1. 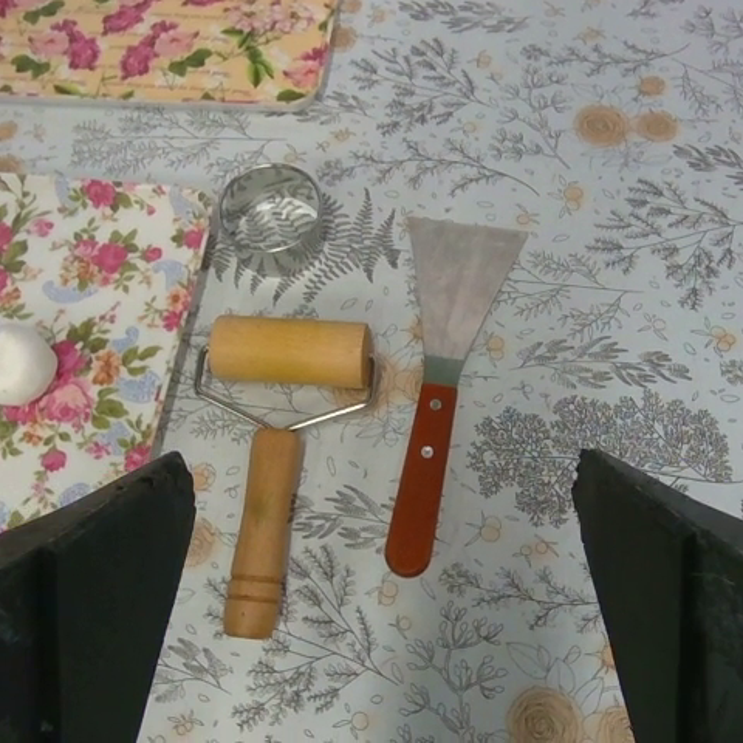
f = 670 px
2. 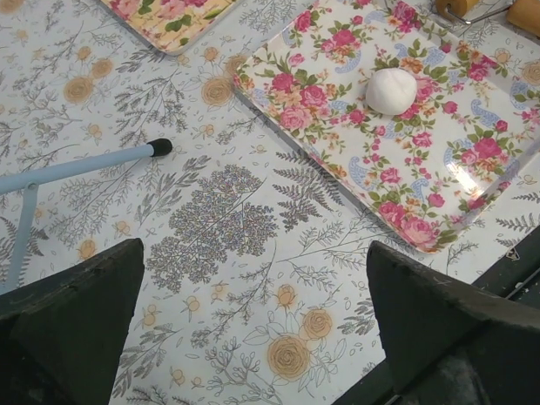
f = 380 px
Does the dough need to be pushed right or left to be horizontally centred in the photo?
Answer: left
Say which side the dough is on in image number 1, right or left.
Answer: left
